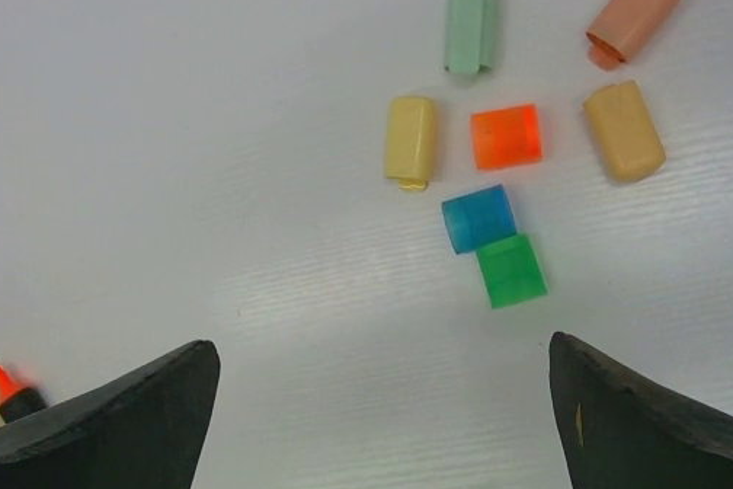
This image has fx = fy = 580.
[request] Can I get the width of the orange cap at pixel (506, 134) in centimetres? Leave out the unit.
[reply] 3.1
